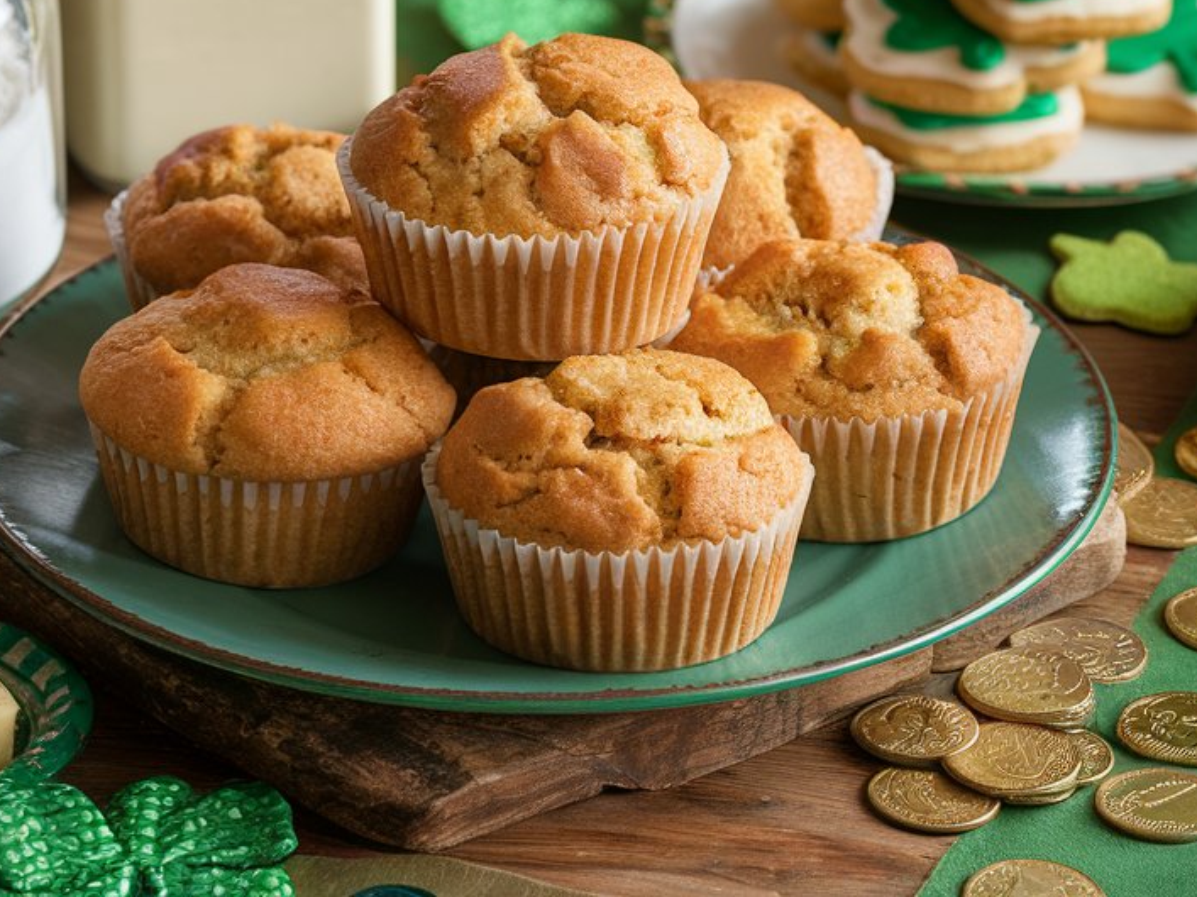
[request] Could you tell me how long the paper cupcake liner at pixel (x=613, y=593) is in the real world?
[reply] 6.7 centimetres.
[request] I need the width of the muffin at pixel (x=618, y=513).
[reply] 7.4 centimetres.
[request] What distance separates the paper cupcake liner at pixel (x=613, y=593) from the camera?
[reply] 74.3 centimetres.
